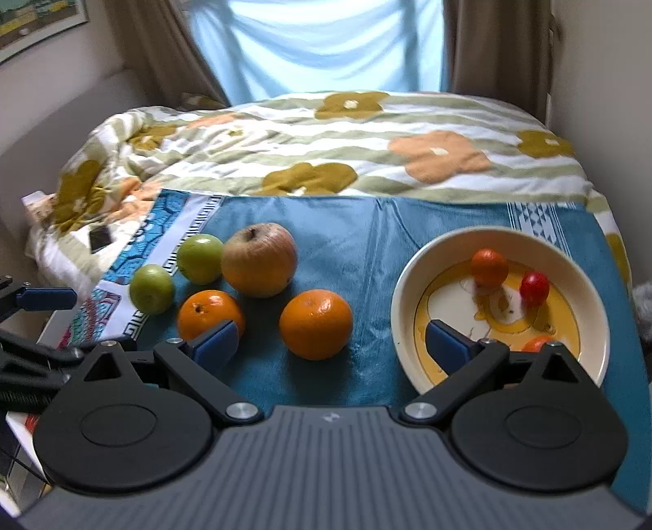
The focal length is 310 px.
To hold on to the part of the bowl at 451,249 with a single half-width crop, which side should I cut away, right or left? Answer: left
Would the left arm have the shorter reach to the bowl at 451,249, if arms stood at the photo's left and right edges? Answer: no
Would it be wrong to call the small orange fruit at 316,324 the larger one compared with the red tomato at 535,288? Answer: no
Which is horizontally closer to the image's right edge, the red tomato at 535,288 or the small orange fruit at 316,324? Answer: the red tomato
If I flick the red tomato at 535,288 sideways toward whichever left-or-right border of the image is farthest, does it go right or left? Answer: left
